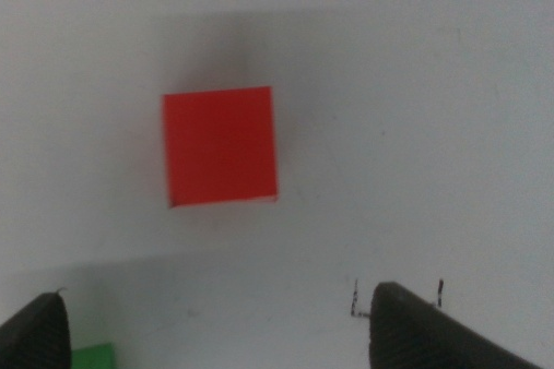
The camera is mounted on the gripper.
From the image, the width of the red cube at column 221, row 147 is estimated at 0.050 meters.
